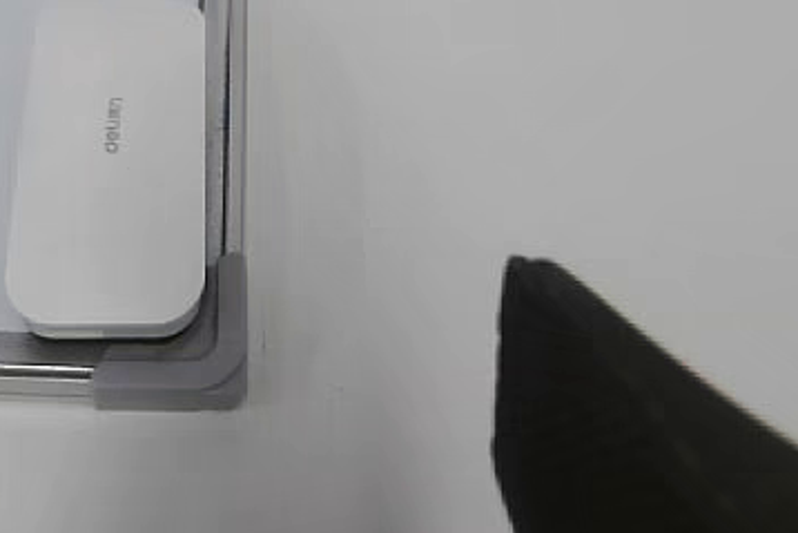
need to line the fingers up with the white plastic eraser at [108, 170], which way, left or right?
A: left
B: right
A: left
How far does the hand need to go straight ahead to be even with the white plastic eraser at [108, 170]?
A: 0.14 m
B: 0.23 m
B: 0.23 m
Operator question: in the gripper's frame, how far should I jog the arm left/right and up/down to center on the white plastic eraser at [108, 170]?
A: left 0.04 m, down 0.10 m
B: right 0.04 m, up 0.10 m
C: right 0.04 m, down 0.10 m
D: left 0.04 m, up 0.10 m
A: left 0.04 m, down 0.10 m
